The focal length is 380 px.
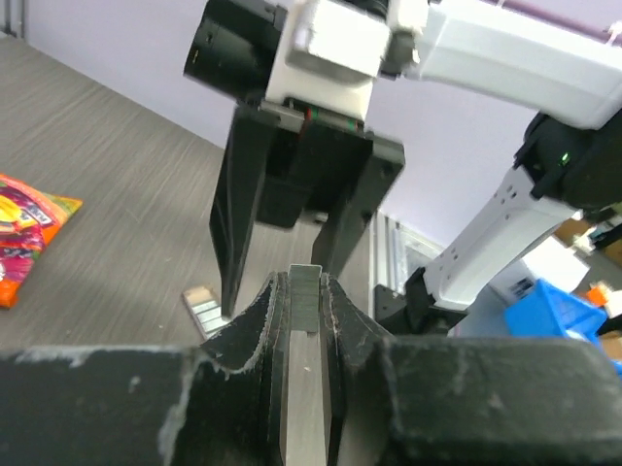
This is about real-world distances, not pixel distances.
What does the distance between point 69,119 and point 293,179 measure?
492 millimetres

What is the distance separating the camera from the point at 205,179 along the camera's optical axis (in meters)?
0.630

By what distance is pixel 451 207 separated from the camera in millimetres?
796

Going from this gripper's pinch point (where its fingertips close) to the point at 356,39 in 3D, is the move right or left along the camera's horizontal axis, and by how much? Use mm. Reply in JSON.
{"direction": "right", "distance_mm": 24}

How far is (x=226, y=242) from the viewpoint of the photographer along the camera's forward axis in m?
0.234

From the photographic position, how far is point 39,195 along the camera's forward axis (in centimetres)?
43.3

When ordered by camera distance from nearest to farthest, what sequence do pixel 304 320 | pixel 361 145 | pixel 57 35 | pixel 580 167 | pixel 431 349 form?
pixel 431 349 → pixel 304 320 → pixel 361 145 → pixel 580 167 → pixel 57 35

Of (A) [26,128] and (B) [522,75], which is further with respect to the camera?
(A) [26,128]

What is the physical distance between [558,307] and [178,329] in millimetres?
770

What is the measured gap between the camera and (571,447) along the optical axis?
0.030 m

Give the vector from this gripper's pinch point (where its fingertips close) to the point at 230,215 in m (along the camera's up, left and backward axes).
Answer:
(0.029, 0.042, -0.066)

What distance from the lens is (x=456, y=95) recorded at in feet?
2.101

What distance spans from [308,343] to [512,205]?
12.20 inches

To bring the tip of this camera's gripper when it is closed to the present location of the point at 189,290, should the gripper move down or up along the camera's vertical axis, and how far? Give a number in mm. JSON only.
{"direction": "down", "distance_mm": 53}

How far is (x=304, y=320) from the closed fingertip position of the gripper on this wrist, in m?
0.019

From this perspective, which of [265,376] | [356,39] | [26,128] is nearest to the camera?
[265,376]

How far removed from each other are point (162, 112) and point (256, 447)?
0.751 metres

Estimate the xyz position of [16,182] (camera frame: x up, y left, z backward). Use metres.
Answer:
(0.060, 0.335, -0.427)

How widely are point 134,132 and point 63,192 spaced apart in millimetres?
174

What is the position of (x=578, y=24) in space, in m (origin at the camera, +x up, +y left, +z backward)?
(0.308, -0.391, -0.553)

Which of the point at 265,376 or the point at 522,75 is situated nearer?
the point at 265,376

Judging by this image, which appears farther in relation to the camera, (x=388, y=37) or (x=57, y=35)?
(x=57, y=35)

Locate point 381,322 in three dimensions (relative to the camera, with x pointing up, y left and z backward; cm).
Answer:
(-14.0, -11.0, -60.6)

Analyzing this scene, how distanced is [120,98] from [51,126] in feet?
0.471

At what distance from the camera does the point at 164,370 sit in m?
0.033

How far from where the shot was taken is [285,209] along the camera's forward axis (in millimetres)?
265

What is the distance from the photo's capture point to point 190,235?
541mm
